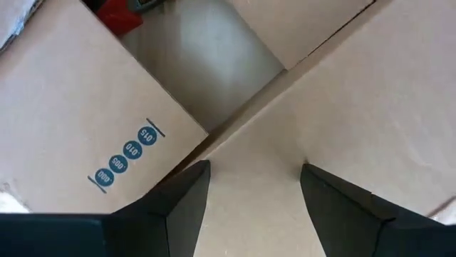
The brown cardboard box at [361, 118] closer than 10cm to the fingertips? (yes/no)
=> Yes
